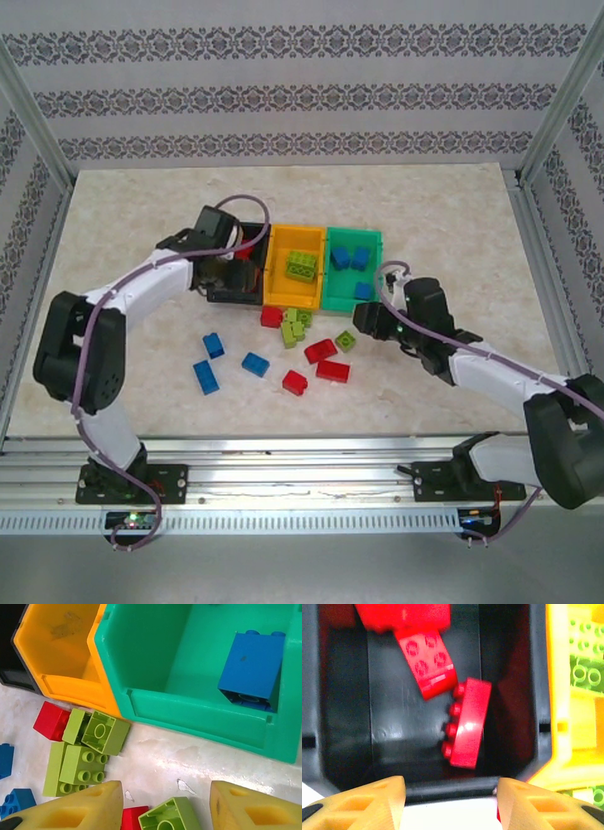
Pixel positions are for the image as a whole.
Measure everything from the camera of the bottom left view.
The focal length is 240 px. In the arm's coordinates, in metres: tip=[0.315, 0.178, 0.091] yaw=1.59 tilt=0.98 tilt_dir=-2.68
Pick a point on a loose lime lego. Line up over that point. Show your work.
Loose lime lego: pixel (171, 824)
Going straight down, the gripper lands at: (231, 795)
Offset right in the picture ≈ -0.032 m
Offset up in the picture ≈ -0.016 m
Picture right, in the arm's axes = (cos(yaw), sin(yaw)) = (cos(1.59), sin(1.59)) = (-0.019, 1.000)
Picture up, in the arm's axes = (-sin(yaw), cos(yaw)) = (-1.000, -0.019)
Move = offset right * picture right + offset up * picture up = -0.032 * (-0.019, 1.000) + (-0.016) * (-1.000, -0.019) = (0.017, -0.032) m
Goal = tip + move = (0.315, 0.178) + (0.017, -0.032) = (0.332, 0.146) m
Length of the move = sqrt(0.017^2 + (-0.032)^2) = 0.036 m
Lined up already (within 0.02 m)? 0.036 >= 0.02, so no
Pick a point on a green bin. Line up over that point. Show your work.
Green bin: pixel (171, 646)
Going straight down, the gripper lands at: (231, 795)
Offset right in the picture ≈ -0.032 m
Offset up in the picture ≈ 0.119 m
Picture right, in the arm's axes = (cos(yaw), sin(yaw)) = (cos(1.59), sin(1.59)) = (-0.019, 1.000)
Picture up, in the arm's axes = (-sin(yaw), cos(yaw)) = (-1.000, -0.019)
Move = offset right * picture right + offset up * picture up = -0.032 * (-0.019, 1.000) + 0.119 * (-1.000, -0.019) = (-0.118, -0.034) m
Goal = tip + move = (0.315, 0.178) + (-0.118, -0.034) = (0.197, 0.144) m
Length of the move = sqrt((-0.118)^2 + (-0.034)^2) = 0.123 m
Lined up already (within 0.02 m)? 0.123 >= 0.02, so no
